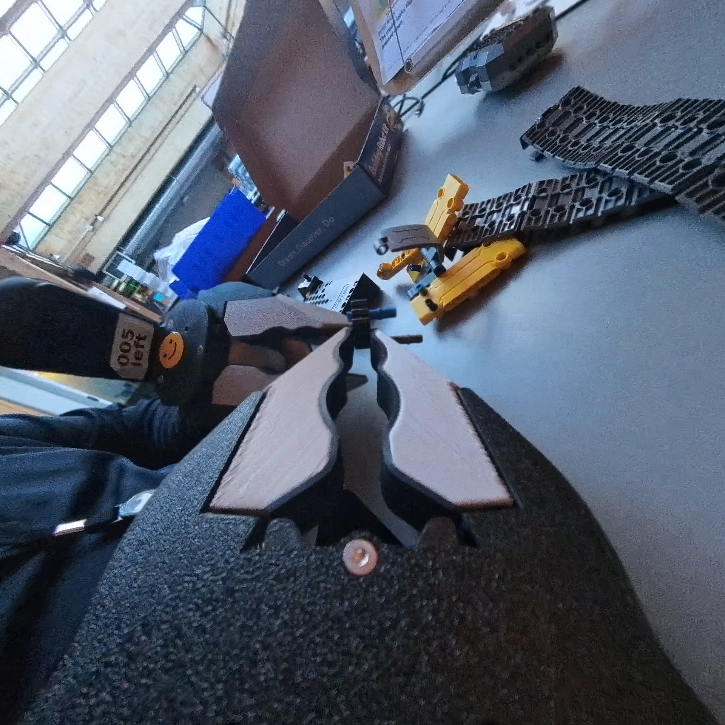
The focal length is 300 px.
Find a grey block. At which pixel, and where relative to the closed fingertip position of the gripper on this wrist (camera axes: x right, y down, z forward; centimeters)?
(506,51), offset (12.7, -26.0, 11.5)

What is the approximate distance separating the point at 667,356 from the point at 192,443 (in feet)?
1.351

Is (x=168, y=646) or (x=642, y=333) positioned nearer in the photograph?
(x=168, y=646)

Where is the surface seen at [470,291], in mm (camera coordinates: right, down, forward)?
(67, -44, 189)

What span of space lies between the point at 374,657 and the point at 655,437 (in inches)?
4.39

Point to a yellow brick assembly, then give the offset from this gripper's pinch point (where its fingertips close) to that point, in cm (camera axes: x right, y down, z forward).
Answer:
(466, 274), offset (6.6, -4.1, 3.9)

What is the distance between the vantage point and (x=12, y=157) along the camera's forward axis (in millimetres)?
3540

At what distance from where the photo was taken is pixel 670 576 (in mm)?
83

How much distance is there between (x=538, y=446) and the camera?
123 millimetres

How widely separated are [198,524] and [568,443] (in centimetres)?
12.4

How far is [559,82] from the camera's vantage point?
247 mm

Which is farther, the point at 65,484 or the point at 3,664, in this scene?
the point at 65,484

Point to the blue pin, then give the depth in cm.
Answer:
(382,312), 15.1 cm

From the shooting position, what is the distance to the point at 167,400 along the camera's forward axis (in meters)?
0.206

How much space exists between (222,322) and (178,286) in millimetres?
652

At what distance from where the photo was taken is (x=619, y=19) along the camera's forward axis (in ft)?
0.757

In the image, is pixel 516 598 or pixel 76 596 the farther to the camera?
pixel 76 596

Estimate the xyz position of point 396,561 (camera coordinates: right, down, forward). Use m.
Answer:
(0.006, 0.033, 0.051)

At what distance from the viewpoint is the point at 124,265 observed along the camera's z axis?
3922 mm

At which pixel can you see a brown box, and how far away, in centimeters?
[302,118], 58.1 centimeters

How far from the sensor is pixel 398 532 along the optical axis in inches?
5.86
